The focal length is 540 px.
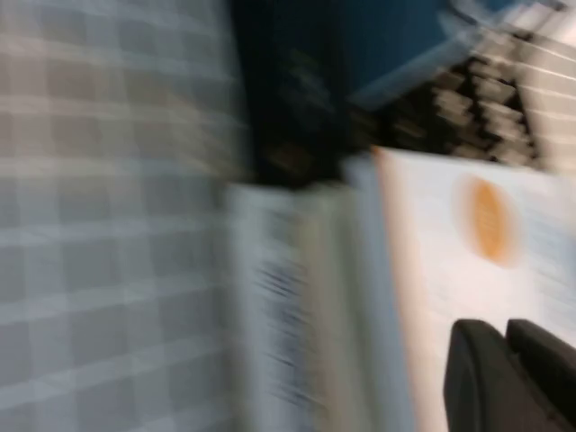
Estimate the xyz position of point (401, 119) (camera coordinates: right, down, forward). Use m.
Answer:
(0.088, -0.078, 0.407)

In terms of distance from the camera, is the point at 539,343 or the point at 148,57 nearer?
the point at 539,343

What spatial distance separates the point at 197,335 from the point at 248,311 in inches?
1.56

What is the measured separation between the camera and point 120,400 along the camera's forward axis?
287mm

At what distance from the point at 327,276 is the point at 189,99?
0.183m

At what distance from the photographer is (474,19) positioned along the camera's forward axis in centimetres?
29.0

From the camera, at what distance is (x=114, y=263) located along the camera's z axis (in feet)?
1.023

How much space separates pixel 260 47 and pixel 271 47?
0.013m

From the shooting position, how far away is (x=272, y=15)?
37.6 centimetres

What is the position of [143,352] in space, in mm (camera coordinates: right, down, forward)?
(-78, 72, 304)

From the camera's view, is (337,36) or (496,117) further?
(496,117)

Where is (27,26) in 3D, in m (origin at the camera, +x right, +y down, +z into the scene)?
(-0.157, -0.120, 0.334)

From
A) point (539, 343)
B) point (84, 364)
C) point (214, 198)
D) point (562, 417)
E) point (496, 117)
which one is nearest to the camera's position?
point (562, 417)

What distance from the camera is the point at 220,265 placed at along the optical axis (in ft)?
1.169

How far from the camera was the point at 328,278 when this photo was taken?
28.5cm

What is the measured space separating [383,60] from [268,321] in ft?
0.548

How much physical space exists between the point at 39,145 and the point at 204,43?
16.7 cm

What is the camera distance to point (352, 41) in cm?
33.0

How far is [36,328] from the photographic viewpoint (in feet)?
0.898

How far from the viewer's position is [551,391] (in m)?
0.091

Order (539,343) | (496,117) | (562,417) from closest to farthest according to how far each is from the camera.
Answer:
(562,417) < (539,343) < (496,117)

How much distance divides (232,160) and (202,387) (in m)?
0.162

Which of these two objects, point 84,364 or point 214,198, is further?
point 214,198
